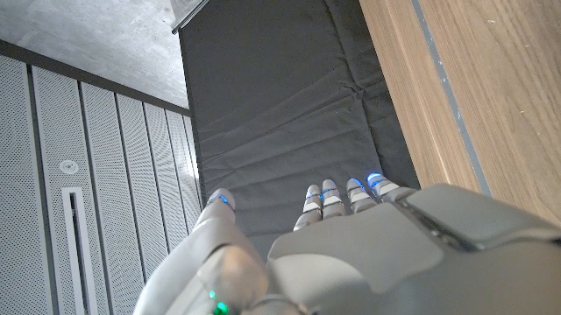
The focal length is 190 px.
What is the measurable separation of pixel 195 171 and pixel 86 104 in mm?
870

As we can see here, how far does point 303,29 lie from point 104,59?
4.223 feet

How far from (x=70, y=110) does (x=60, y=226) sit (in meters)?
0.61

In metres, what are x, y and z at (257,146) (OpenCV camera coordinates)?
(-0.102, -0.081, 0.823)

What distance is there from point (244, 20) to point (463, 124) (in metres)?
0.95

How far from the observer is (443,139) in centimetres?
32.9

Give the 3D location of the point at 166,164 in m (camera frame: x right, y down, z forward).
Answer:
(-0.958, -0.025, 1.615)

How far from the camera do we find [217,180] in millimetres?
897

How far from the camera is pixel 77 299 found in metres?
0.95

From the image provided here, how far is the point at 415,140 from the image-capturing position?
1.485 ft

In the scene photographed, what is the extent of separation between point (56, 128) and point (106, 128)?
0.778 feet

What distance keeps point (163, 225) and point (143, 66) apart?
41.34 inches

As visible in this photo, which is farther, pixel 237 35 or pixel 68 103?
pixel 68 103

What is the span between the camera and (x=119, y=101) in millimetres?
1405

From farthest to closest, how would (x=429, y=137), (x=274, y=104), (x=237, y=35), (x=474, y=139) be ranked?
(x=237, y=35), (x=274, y=104), (x=429, y=137), (x=474, y=139)

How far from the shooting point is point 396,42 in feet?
1.30

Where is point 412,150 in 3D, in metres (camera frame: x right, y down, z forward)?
(0.329, -0.038, 0.487)

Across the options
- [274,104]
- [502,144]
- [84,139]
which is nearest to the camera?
[502,144]

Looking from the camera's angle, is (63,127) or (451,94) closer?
(451,94)

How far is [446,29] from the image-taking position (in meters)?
0.24

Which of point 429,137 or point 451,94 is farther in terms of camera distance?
point 429,137

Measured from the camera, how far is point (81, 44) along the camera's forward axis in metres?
1.08

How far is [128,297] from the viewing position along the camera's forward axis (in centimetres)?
113.1
